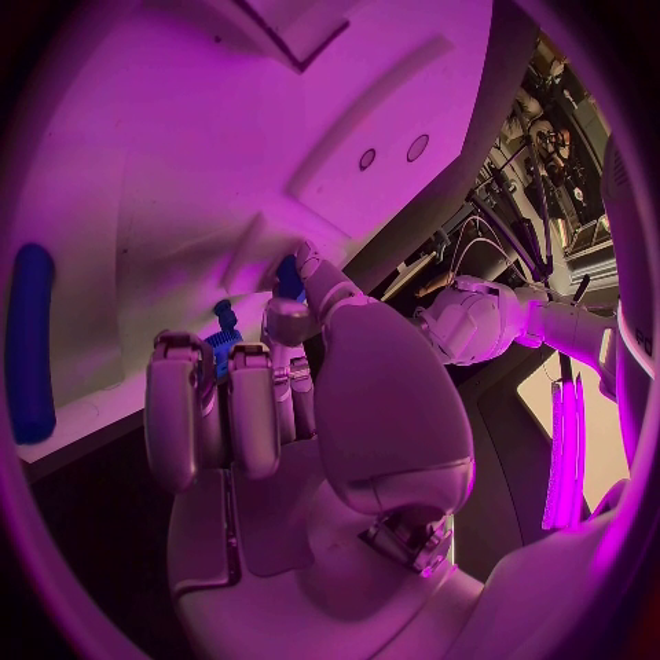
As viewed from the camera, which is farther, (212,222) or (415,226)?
(415,226)

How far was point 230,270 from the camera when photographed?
102 mm

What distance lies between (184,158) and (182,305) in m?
0.075

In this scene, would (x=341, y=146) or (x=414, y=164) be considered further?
(x=414, y=164)

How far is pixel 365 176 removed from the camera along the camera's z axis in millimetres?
100

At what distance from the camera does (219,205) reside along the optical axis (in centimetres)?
6.7

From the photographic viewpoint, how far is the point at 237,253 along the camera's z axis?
0.316 ft

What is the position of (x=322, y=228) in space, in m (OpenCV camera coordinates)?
(-0.001, -0.060, 0.131)

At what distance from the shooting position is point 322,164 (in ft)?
0.251

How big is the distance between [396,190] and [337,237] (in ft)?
0.210

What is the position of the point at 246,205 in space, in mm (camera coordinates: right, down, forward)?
(-38, -48, 78)

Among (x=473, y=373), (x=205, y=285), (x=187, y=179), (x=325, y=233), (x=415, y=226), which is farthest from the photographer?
(x=473, y=373)

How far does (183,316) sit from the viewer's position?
0.103 metres

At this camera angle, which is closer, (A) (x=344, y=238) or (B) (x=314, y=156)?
(B) (x=314, y=156)

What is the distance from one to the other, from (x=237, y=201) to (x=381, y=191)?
0.356 ft

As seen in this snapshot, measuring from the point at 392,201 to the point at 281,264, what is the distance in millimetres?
118

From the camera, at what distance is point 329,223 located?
0.433 feet

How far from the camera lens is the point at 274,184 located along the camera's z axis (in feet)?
0.256

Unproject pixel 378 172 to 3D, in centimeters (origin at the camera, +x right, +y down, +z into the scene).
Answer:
(3.6, -8.4, 10.3)

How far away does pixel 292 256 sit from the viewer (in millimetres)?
122

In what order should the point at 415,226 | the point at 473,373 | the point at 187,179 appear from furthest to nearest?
the point at 473,373, the point at 415,226, the point at 187,179

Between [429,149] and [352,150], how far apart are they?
0.089 metres
